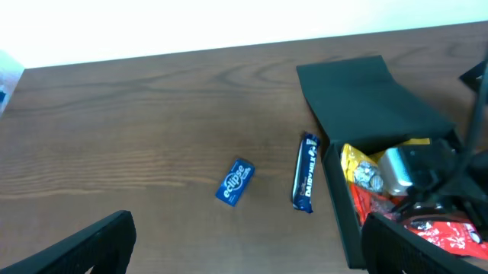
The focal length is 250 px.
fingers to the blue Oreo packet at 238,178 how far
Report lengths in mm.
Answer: 344 mm
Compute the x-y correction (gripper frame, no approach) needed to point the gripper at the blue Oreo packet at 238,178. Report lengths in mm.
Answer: 13 mm left, 185 mm down
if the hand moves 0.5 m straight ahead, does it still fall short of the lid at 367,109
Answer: no
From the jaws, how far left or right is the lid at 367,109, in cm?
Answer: 22.9 cm right
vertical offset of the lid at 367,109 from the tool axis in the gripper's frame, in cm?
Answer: 8.5 cm down
